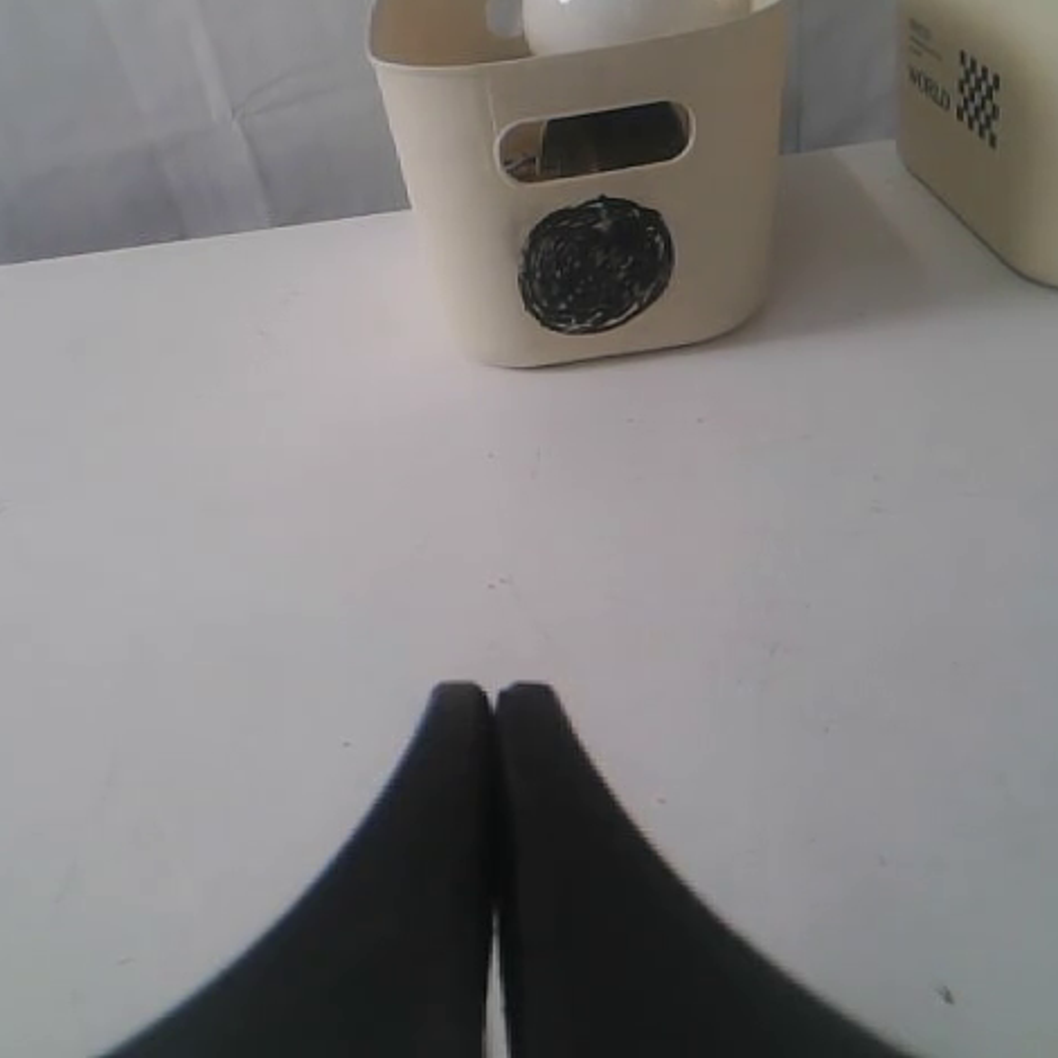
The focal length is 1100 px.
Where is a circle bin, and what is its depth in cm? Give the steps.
Pixel: (595, 190)
Edge pixels: (404, 172), (777, 172)
Size in pixels = 777 - 404 = 373 px
True size ~ 15.9 cm
Distance from the camera = focal length * true size / size in pixels = 1100 * 15.9 / 373 = 46.9 cm
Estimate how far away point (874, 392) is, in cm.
46.0
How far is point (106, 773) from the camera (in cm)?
34.7
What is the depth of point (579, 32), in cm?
50.9
